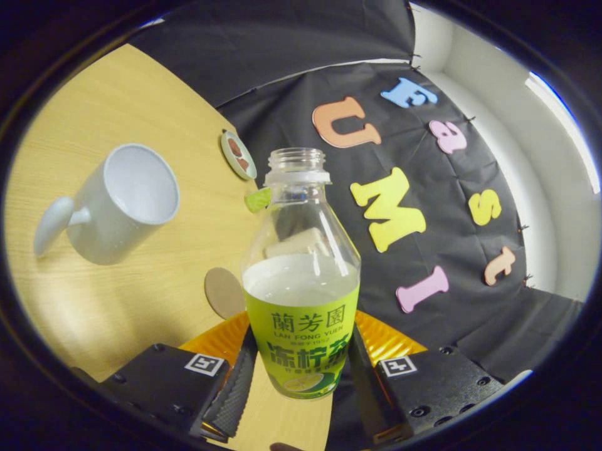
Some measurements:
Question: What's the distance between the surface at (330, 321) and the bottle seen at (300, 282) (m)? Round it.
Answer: 0.03 m

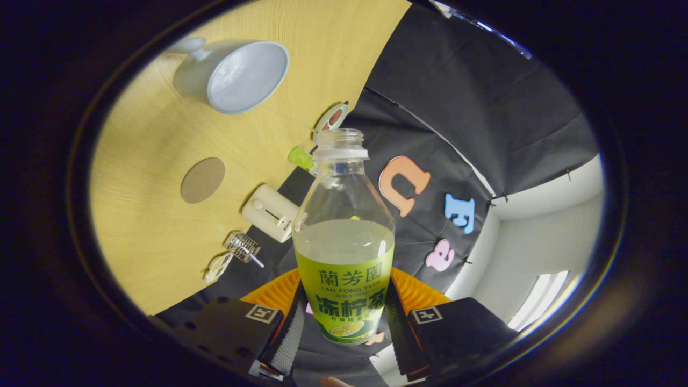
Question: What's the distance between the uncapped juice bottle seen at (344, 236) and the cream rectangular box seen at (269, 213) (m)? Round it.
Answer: 0.44 m

